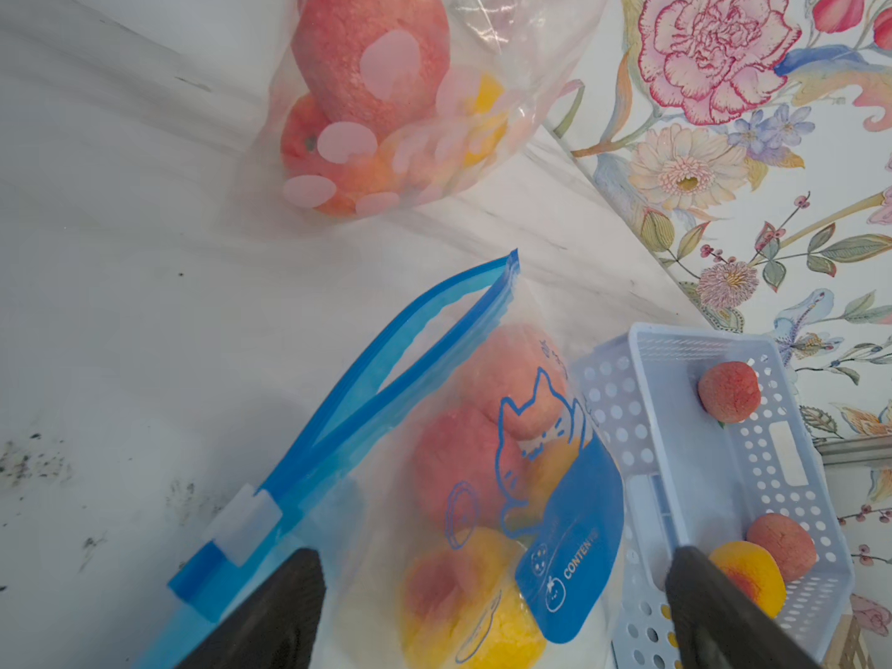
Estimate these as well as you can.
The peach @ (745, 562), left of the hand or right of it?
Right
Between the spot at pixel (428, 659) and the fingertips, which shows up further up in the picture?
The fingertips
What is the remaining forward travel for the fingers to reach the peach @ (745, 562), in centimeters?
18.5 centimeters
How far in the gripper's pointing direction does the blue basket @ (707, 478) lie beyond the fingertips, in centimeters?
28.1 centimeters
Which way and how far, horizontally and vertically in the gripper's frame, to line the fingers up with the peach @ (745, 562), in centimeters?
Right by 21.7 centimeters and down by 24.8 centimeters
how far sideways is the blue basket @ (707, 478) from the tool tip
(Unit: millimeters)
Right by 227 millimeters
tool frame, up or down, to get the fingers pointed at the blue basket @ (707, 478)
Down
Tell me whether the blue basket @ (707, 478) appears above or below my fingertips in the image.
Above
